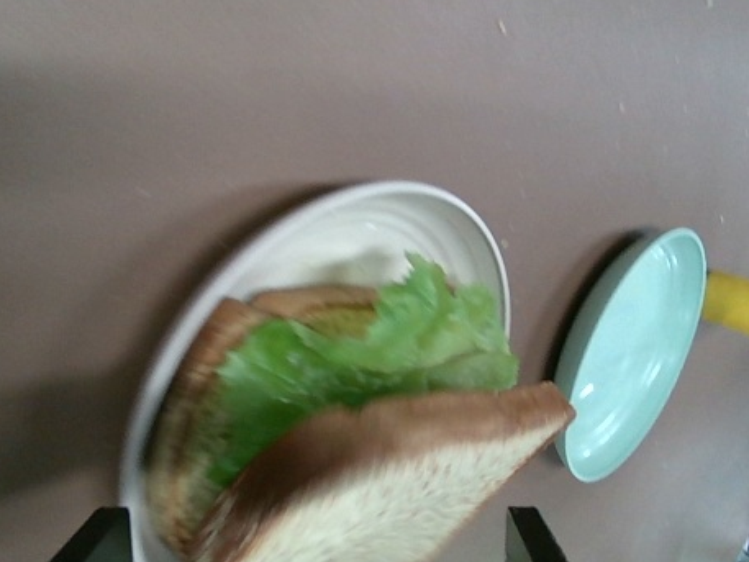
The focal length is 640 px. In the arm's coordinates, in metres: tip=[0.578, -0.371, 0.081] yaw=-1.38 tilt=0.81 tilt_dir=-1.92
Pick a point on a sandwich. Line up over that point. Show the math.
Sandwich: at (340, 425)
Going straight down, the gripper lands at: (261, 465)
Offset right in the picture ≈ 0.025 m
Offset up in the picture ≈ 0.004 m
Picture right, in the arm's axes = (cos(yaw), sin(yaw)) = (cos(-1.38), sin(-1.38)) = (0.190, -0.982)
Picture up, in the arm's axes = (-sin(yaw), cos(yaw)) = (0.982, 0.190)
Move = offset right × picture right + offset up × picture up = 0.025 × (0.190, -0.982) + 0.004 × (0.982, 0.190) = (0.009, -0.024) m
Target = tip + move = (0.578, -0.371) + (0.009, -0.024) = (0.587, -0.395) m
Length of the move = √(0.009² + (-0.024)²) = 0.026 m
Already lined up (within 0.02 m)? 0.026 ≥ 0.02, so no
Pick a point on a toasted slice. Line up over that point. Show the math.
Toasted slice: at (361, 494)
Going straight down, the gripper lands at: (261, 465)
Offset right in the picture ≈ 0.021 m
Offset up in the picture ≈ -0.011 m
Picture right, in the arm's axes = (cos(yaw), sin(yaw)) = (cos(-1.38), sin(-1.38)) = (0.190, -0.982)
Picture up, in the arm's axes = (-sin(yaw), cos(yaw)) = (0.982, 0.190)
Move = offset right × picture right + offset up × picture up = 0.021 × (0.190, -0.982) + (-0.011) × (0.982, 0.190) = (-0.007, -0.023) m
Target = tip + move = (0.578, -0.371) + (-0.007, -0.023) = (0.571, -0.394) m
Length of the move = √((-0.007)² + (-0.023)²) = 0.024 m
Already lined up (within 0.02 m)? 0.024 ≥ 0.02, so no
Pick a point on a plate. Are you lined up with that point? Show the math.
Plate: at (626, 346)
Going straight down, the gripper lands at: (261, 465)
Offset right in the picture ≈ 0.368 m
Offset up in the picture ≈ -0.150 m (measured parallel to the ground, though from here the point appears above the landing spot)
Picture right, in the arm's axes = (cos(yaw), sin(yaw)) = (cos(-1.38), sin(-1.38)) = (0.190, -0.982)
Picture up, in the arm's axes = (-sin(yaw), cos(yaw)) = (0.982, 0.190)
Move = offset right × picture right + offset up × picture up = 0.368 × (0.190, -0.982) + (-0.150) × (0.982, 0.190) = (-0.077, -0.390) m
Target = tip + move = (0.578, -0.371) + (-0.077, -0.390) = (0.501, -0.761) m
Length of the move = √((-0.077)² + (-0.390)²) = 0.398 m
Lined up (within 0.02 m)? 0.398 ≥ 0.02, so no
